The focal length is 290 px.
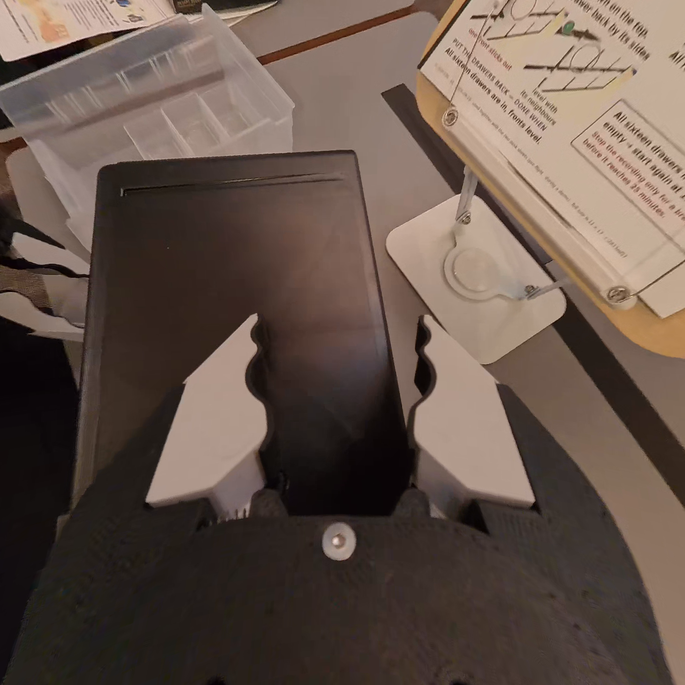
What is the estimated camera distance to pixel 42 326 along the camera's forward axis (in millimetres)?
282

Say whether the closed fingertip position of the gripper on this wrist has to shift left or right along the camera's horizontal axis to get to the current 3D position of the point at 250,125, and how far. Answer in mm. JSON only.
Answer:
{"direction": "left", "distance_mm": 144}

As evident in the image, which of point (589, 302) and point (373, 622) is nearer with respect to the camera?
point (373, 622)

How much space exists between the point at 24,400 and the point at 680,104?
658 mm

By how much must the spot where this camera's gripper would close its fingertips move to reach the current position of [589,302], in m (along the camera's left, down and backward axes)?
(-0.339, -0.041, -0.242)

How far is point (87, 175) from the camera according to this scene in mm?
424

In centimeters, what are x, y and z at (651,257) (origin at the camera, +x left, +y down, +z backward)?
(-21.6, -6.0, -20.1)

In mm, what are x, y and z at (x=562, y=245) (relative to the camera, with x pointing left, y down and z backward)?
(-165, -72, -215)

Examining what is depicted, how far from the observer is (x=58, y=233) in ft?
1.314

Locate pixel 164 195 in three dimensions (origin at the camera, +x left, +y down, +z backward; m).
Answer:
(0.104, -0.086, -0.168)

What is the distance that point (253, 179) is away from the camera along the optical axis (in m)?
0.173

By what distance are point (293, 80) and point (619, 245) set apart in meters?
0.541

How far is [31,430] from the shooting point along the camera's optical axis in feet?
1.112

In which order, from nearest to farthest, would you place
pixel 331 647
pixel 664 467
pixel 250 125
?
pixel 331 647, pixel 664 467, pixel 250 125

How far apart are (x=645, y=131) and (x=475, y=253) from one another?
0.680 feet

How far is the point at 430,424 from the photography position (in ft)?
0.250

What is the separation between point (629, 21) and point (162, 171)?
313mm

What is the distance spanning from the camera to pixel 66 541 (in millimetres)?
53

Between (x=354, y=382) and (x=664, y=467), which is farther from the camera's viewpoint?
(x=664, y=467)

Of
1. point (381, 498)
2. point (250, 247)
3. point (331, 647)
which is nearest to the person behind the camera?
point (331, 647)

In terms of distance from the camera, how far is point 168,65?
15.64 inches

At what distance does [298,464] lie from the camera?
0.133 meters

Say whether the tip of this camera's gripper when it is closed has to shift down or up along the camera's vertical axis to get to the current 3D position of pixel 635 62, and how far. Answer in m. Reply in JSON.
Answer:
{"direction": "up", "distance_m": 0.169}

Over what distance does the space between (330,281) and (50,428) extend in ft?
1.342

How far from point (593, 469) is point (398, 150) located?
1.676 feet

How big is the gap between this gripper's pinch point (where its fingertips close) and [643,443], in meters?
0.436

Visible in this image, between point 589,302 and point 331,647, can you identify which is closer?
point 331,647
